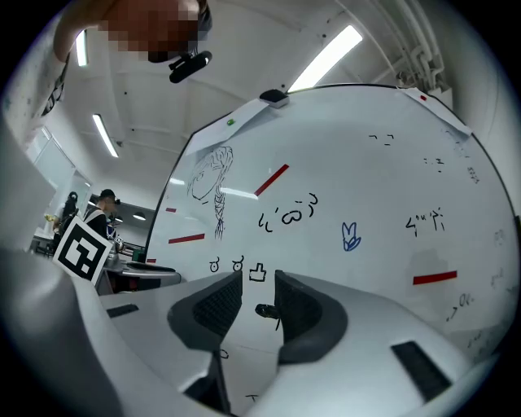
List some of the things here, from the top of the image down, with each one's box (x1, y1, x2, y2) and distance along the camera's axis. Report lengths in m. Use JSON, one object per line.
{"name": "black whiteboard eraser", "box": [260, 90, 290, 108], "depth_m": 0.302}
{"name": "white paper sheet", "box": [186, 99, 269, 155], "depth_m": 0.385}

